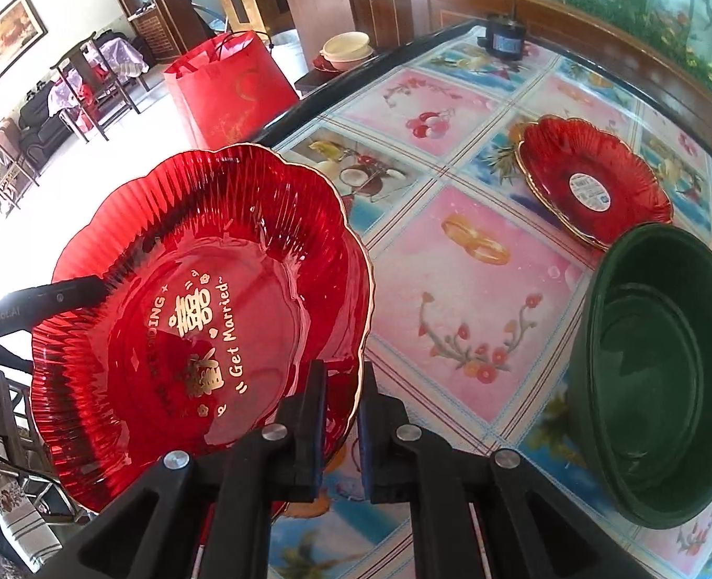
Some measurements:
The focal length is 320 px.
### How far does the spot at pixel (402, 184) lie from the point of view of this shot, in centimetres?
24.2

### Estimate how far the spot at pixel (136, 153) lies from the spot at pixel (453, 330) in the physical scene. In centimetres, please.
237.8

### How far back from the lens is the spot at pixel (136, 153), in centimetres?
170.2

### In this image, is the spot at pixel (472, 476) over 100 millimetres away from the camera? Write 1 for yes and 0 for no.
0

